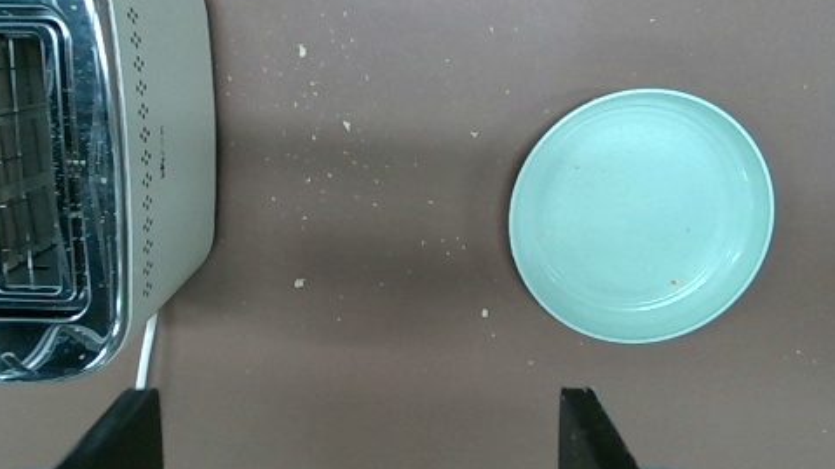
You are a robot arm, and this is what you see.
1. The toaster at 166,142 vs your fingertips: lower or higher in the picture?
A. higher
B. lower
A
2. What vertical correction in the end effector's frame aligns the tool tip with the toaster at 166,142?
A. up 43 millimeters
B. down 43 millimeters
A
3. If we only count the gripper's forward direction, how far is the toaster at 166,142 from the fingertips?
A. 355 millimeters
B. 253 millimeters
B
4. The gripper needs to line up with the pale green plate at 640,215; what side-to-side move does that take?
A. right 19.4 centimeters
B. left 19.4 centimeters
A
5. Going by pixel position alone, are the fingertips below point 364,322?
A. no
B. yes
B
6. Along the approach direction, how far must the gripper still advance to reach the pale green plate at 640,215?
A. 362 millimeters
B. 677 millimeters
A
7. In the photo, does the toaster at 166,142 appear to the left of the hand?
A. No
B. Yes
B
